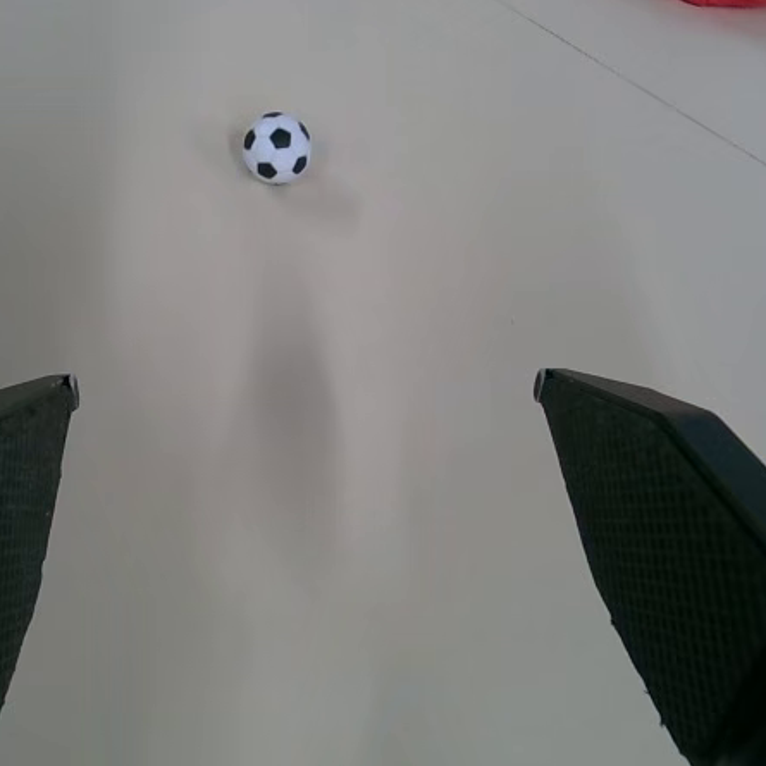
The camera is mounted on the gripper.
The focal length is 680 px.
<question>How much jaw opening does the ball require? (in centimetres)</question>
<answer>2.2 cm.</answer>
